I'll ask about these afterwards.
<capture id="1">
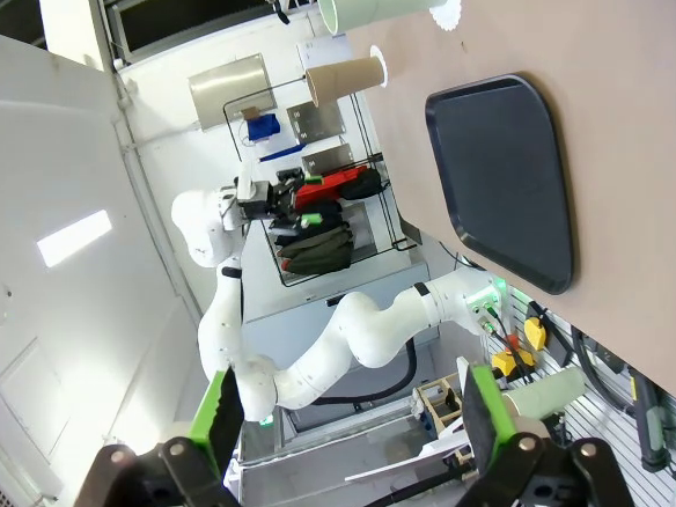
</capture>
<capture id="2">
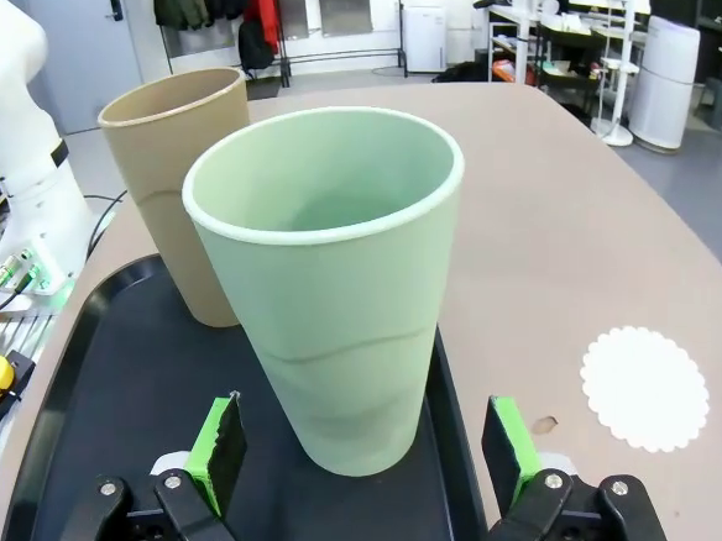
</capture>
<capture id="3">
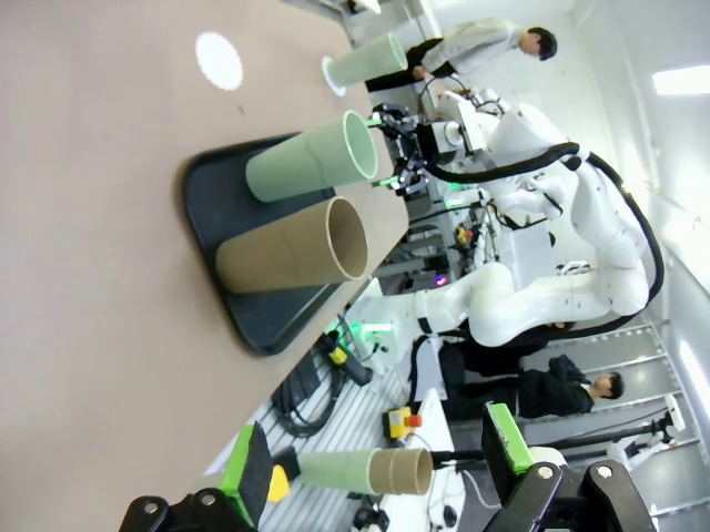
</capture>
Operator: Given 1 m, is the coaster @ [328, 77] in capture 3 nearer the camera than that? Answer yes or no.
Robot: Yes
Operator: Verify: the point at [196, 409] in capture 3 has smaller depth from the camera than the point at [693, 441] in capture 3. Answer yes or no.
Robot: Yes
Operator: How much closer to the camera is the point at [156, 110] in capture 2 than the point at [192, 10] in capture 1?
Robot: 3.67 m
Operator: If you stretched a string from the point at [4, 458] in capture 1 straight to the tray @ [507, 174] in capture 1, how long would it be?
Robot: About 2.41 m
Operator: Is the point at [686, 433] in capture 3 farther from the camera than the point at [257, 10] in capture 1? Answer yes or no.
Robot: No
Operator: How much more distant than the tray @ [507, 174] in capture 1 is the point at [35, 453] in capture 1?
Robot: About 1.15 m
